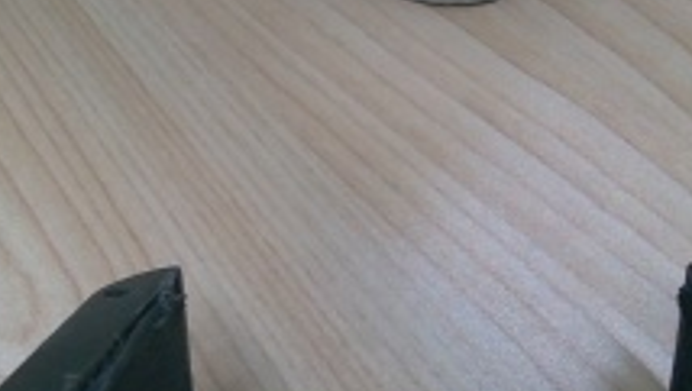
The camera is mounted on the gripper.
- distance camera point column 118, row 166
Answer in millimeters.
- I'd say 127 mm.
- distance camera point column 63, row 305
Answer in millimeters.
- I'd say 111 mm.
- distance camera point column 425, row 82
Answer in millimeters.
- I'd say 137 mm.
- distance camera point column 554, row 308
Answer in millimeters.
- I'd say 108 mm.
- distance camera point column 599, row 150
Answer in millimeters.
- I'd say 126 mm.
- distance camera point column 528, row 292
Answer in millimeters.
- I'd say 110 mm.
